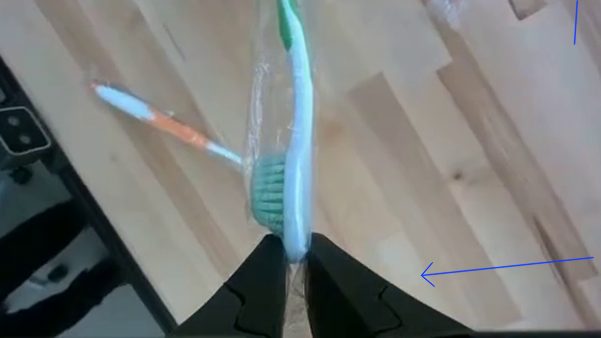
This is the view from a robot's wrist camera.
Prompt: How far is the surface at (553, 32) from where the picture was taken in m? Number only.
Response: 0.27

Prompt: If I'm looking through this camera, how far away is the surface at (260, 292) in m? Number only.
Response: 0.07

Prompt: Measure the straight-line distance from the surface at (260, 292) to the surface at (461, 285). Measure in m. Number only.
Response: 0.29

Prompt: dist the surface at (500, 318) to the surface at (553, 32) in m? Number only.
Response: 0.21

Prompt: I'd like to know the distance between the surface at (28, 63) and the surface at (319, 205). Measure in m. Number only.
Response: 0.29

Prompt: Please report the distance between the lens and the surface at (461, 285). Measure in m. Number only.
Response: 0.32

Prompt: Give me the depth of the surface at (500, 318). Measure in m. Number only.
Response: 0.32

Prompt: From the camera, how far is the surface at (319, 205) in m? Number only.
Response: 0.32

